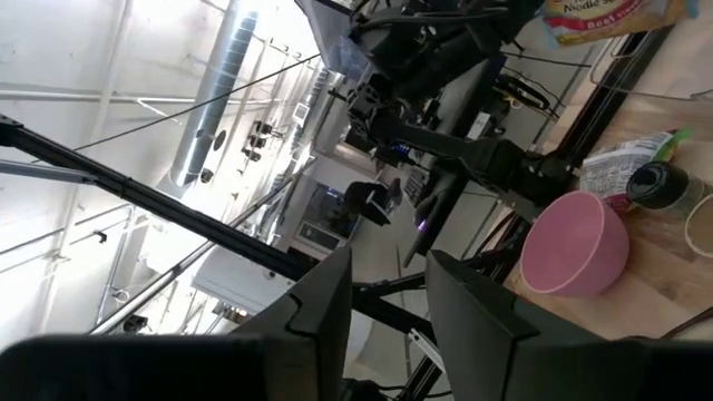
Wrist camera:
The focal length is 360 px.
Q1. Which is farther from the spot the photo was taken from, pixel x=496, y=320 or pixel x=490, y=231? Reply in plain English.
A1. The farther one is pixel x=490, y=231.

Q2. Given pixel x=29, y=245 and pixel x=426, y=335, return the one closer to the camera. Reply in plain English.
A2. Closer: pixel x=426, y=335

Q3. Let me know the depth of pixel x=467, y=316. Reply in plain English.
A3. 0.074 m or so.

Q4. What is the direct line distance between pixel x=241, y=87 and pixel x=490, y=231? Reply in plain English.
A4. It comes to 3.540 m.

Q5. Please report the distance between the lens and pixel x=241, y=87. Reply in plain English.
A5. Close to 3.772 m.

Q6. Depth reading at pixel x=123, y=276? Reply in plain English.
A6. Somewhere near 3.909 m.

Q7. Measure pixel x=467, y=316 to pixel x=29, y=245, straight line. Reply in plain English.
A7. Roughly 3.838 m.

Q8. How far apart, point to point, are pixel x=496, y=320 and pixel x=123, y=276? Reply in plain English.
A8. The distance is about 4.694 m.

